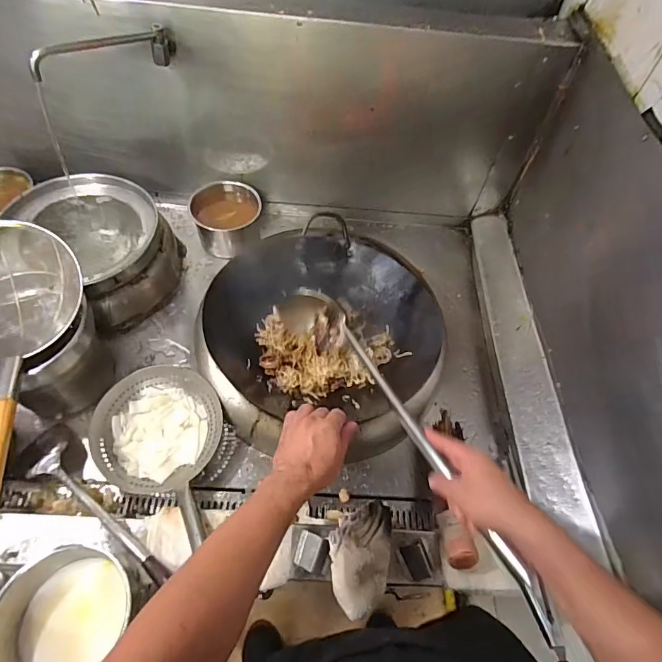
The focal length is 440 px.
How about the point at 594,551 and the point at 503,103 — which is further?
the point at 503,103

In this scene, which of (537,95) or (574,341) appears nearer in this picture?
(574,341)

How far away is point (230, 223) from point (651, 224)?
0.860 metres

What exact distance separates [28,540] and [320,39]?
41.24 inches

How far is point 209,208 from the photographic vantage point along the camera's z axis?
1.087m

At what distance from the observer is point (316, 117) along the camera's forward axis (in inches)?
40.10

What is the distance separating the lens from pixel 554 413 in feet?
2.813

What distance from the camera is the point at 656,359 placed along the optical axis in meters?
0.619

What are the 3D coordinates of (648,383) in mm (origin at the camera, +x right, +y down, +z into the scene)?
(463, 76, 636)

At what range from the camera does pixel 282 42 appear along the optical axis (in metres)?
0.864

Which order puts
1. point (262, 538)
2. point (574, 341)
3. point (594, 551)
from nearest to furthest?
point (262, 538) → point (594, 551) → point (574, 341)

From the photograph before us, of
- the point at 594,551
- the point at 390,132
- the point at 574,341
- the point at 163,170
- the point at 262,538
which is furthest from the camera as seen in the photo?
the point at 163,170

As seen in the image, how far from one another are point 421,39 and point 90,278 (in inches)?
31.79

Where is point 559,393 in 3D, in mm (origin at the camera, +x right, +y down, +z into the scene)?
(455, 124, 869)

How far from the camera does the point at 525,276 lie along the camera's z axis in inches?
40.40

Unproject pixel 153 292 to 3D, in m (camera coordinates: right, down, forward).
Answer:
(-0.412, -0.090, 1.013)

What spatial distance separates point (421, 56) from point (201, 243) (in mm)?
660

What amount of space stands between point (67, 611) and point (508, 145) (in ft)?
4.109

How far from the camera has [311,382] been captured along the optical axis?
0.805 metres

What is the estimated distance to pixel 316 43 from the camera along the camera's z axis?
857mm

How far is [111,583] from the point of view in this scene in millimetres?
705

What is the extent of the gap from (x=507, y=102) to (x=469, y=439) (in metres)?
0.735

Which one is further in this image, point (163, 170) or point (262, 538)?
point (163, 170)
